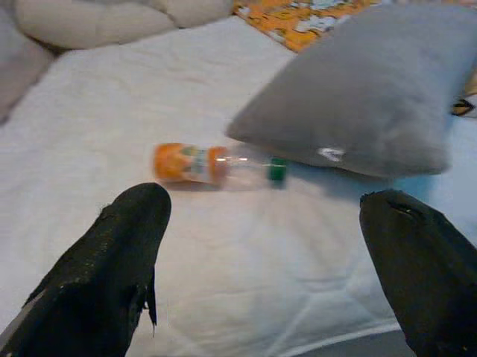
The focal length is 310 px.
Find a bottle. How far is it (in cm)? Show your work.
Location: (239, 167)
Endpoints: (153, 164), (286, 169)
Size in the image = sqrt((286 - 153)^2 + (169 - 164)^2) = 133 px
Real size ≈ 17.7 cm
Depth = focal length * real size / size in the image = 310 * 17.7 / 133 = 41.3 cm
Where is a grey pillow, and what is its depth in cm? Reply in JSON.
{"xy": [361, 103], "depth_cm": 30.9}
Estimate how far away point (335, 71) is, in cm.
34.4
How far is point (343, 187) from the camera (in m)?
0.392
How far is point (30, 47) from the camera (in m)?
0.934
